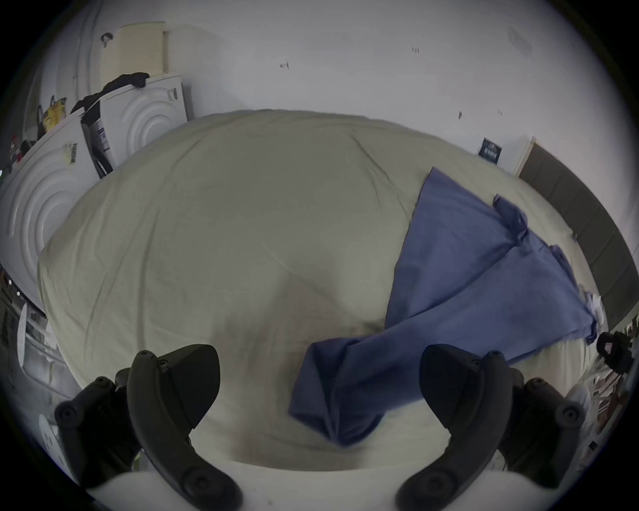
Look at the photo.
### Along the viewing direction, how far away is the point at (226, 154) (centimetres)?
The depth of the point at (226, 154) is 30.1 cm.

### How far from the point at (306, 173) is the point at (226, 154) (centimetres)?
Taking depth into account, the point at (226, 154) and the point at (306, 173) are 18.5 cm apart.

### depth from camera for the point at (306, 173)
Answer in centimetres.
By my estimate, the point at (306, 173) is 25.0 cm from the camera.

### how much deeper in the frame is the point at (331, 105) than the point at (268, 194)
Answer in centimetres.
Behind the point at (268, 194), at a greater camera distance, sits the point at (331, 105), by 56.3 cm.

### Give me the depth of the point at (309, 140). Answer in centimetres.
Seen from the camera, the point at (309, 140) lies at a depth of 33.5 cm.

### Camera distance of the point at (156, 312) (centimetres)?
The camera's distance to the point at (156, 312) comes out to 12.2 cm.

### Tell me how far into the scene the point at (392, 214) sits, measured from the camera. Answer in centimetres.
In this image, the depth of the point at (392, 214) is roughly 20.4 cm.

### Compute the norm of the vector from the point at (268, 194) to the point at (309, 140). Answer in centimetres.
The vector from the point at (268, 194) to the point at (309, 140) has a length of 20.0 cm.

